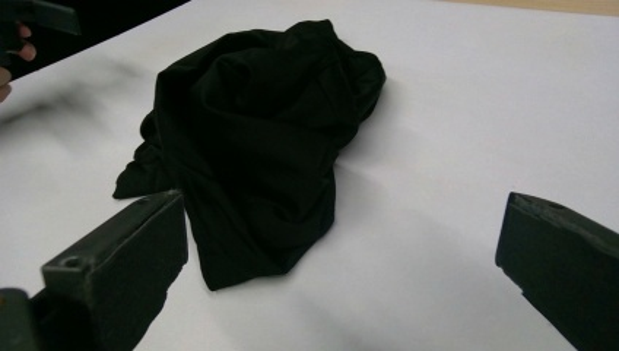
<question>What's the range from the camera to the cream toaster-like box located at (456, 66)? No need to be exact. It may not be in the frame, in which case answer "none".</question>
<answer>none</answer>
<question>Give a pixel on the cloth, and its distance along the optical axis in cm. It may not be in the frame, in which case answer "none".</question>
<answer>(256, 138), 17 cm</answer>
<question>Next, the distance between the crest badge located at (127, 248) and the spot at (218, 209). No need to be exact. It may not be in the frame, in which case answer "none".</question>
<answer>none</answer>
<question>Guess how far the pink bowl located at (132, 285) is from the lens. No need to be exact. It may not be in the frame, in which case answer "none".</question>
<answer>none</answer>
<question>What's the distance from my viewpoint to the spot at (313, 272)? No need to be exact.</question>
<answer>Estimated at 17 cm.</answer>
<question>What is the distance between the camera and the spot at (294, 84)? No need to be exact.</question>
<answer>It's roughly 18 cm from the lens.</answer>
